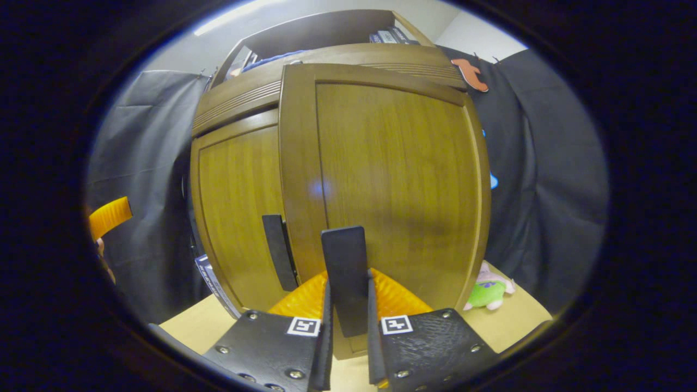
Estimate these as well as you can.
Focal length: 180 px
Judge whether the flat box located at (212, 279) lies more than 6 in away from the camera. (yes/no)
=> Yes
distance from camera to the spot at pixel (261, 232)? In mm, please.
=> Its depth is about 262 mm.
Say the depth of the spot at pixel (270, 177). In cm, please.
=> 24.6 cm, roughly.
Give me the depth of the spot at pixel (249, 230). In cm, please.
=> Maybe 26.4 cm.
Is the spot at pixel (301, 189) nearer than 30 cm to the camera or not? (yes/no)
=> Yes
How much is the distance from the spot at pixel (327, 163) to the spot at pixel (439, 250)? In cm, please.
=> Approximately 18.0 cm.
